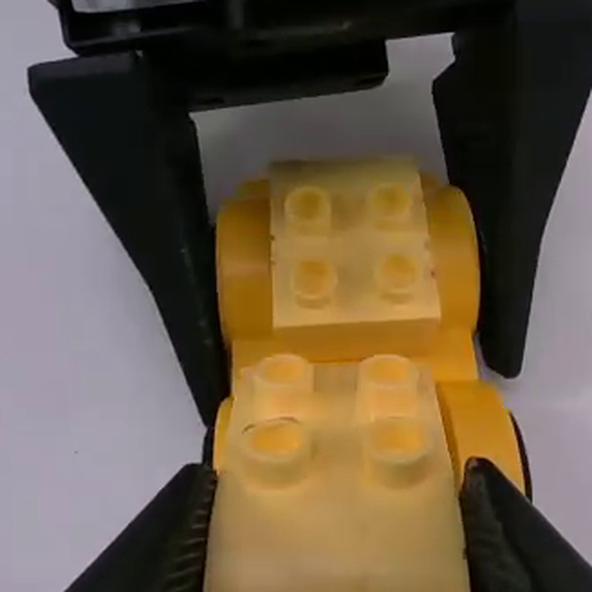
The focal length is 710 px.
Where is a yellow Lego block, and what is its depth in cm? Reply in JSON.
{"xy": [336, 564], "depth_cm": 8.3}
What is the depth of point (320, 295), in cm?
13.1
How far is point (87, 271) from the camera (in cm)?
18.2
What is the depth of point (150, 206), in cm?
12.8
